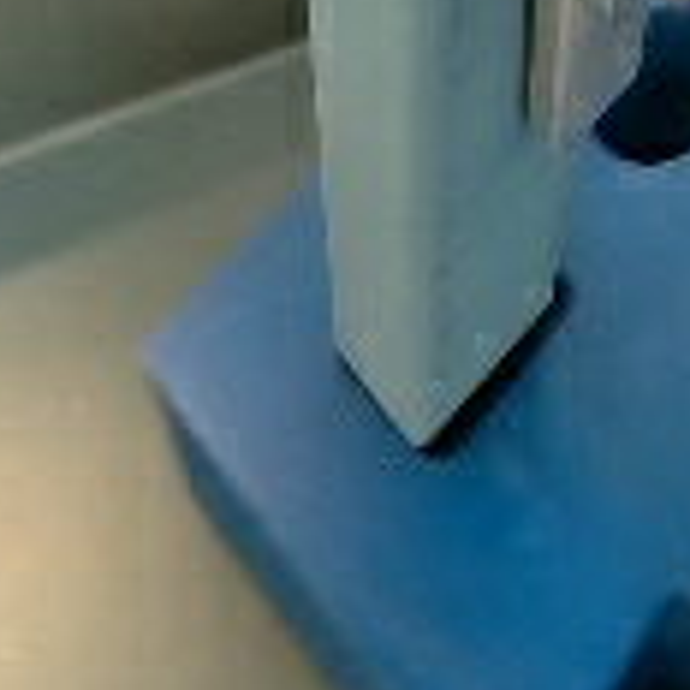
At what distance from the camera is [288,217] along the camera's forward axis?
0.20m

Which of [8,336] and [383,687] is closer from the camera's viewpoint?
[383,687]

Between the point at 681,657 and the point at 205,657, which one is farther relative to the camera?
the point at 205,657

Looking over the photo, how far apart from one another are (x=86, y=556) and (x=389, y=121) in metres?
0.14

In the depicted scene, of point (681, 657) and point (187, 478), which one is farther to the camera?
point (187, 478)

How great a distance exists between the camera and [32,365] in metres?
0.25

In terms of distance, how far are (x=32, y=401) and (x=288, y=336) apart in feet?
0.29

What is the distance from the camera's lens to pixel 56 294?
26.2cm

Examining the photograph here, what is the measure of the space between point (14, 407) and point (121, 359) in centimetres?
2.7

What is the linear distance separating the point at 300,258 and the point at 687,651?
0.317ft

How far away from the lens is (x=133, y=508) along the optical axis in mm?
235

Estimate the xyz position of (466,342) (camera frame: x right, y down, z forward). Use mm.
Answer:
(22, -1, 165)

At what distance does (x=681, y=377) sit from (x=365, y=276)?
68mm

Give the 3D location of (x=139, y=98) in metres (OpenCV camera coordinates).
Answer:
(-0.062, -0.057, 0.289)

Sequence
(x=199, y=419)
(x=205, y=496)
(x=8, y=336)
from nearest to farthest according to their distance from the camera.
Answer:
(x=199, y=419), (x=205, y=496), (x=8, y=336)

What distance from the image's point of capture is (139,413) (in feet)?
0.81

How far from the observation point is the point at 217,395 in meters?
0.19

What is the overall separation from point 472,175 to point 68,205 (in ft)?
0.56

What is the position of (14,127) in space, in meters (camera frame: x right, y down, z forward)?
(-0.097, -0.049, 0.282)

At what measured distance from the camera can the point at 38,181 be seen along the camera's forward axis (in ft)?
0.92

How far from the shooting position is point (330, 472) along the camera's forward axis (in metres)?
0.18

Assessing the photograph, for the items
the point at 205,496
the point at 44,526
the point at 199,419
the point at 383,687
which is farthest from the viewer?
the point at 44,526

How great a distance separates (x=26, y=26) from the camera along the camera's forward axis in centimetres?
26.9
